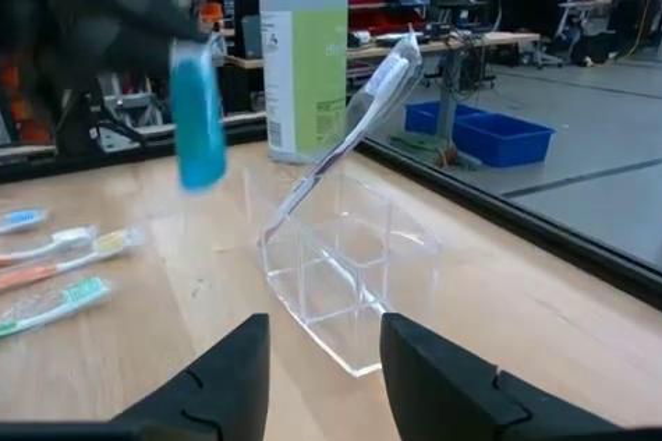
Right or left: which way to slide the gripper toward the white toothbrush at (121, 239)?
A. right
B. left
B

